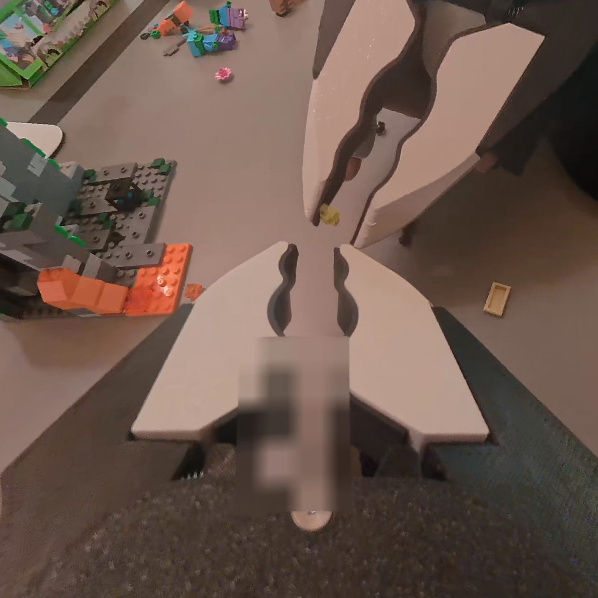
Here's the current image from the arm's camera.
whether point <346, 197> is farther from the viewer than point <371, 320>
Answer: yes
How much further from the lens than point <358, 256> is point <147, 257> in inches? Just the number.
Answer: 4.4
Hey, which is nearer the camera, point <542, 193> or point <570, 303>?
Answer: point <570, 303>
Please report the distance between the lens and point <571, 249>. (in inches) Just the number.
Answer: 6.2
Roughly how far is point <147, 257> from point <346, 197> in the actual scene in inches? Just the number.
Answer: 5.2
